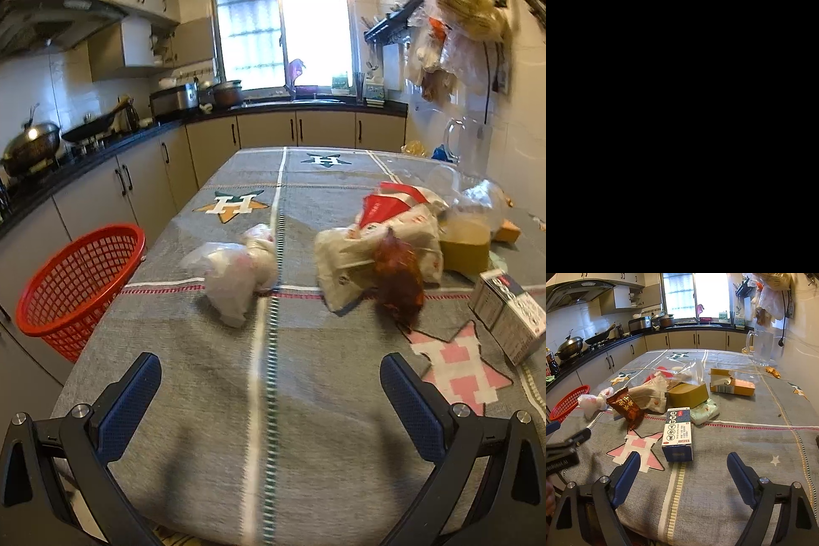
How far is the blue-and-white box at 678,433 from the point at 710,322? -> 2046 mm.
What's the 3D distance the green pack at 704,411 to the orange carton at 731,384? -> 106 mm.
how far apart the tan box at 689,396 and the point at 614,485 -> 180 mm.
